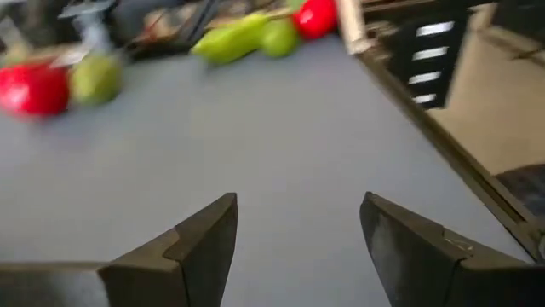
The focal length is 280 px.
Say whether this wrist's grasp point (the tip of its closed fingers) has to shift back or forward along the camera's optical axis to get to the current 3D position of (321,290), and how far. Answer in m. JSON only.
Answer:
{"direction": "forward", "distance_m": 0.028}

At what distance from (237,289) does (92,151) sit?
21.4cm

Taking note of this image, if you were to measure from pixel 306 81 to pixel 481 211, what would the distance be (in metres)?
0.22

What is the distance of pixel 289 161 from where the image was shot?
0.22 m

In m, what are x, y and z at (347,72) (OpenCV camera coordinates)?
(0.088, -0.102, 0.332)

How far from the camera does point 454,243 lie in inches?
2.58

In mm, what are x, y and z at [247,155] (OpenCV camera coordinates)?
(-23, -1, 230)

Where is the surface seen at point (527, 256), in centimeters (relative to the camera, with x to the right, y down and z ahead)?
(12.7, 5.0, 13.7)

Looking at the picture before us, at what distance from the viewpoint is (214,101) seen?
1.032 feet

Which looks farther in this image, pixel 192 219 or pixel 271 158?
pixel 271 158

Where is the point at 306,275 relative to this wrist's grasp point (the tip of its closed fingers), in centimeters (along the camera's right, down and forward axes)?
(0.6, 4.3, 3.5)

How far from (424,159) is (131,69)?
0.44 metres

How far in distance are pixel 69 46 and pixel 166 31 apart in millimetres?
149

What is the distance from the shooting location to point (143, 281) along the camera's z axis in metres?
0.04

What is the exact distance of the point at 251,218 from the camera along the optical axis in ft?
0.59

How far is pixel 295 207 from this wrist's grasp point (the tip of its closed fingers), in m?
0.07

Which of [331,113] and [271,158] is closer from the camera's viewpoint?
[271,158]

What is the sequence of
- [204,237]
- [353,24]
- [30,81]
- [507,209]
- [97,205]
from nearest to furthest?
[204,237] < [507,209] < [97,205] < [30,81] < [353,24]

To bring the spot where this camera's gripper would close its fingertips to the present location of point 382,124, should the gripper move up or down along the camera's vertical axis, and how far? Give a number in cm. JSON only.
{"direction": "up", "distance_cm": 4.6}

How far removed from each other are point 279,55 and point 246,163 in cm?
22.2

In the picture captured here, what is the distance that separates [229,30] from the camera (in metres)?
0.38

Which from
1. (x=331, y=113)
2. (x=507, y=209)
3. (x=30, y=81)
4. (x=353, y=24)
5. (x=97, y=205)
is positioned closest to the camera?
(x=507, y=209)

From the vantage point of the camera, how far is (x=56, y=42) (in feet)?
1.40

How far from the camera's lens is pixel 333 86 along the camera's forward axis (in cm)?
30.7

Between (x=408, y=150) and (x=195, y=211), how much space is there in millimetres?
164

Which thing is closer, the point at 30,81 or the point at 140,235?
the point at 140,235

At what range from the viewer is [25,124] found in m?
0.34
